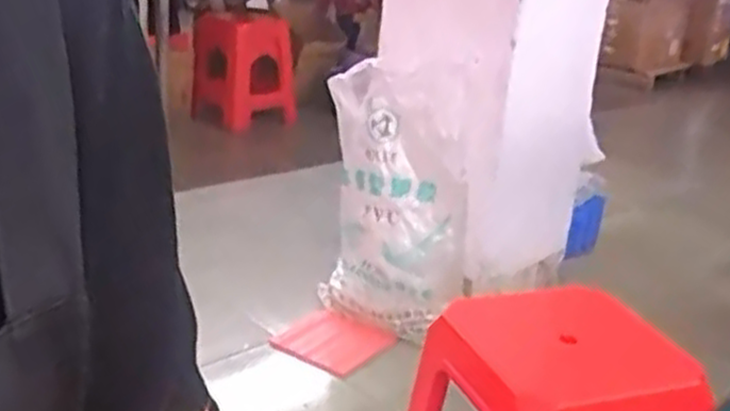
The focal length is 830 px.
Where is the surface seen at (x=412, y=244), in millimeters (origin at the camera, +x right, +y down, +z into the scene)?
(105, 86, 1843)

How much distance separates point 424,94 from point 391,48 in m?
0.157

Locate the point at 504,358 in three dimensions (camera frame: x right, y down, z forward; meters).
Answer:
(0.168, 0.184, 0.999)

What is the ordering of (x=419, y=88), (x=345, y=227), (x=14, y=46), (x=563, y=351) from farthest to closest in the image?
(x=345, y=227), (x=419, y=88), (x=563, y=351), (x=14, y=46)

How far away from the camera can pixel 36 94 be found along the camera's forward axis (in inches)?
9.59

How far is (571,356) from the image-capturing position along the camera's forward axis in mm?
1064

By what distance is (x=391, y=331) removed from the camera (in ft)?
6.217

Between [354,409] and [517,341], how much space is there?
2.458ft

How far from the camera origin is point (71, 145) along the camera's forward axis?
0.255 m

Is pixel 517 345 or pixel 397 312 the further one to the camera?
pixel 397 312

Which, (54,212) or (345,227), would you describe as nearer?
(54,212)

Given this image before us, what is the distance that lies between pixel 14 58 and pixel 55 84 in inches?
0.56

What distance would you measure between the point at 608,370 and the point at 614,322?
0.249ft

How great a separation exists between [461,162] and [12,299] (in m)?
1.577

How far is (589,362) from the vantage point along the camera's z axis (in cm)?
104.4

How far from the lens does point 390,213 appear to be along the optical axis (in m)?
1.831

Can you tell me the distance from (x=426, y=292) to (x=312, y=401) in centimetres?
33.8

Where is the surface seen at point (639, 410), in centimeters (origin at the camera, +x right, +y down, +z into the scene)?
(31.2, 23.3, 94.2)

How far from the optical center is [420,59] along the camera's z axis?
1770 mm

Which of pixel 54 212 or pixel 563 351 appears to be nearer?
pixel 54 212

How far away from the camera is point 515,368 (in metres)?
0.980

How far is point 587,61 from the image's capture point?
2.018 meters

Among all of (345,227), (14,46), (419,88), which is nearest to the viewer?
(14,46)
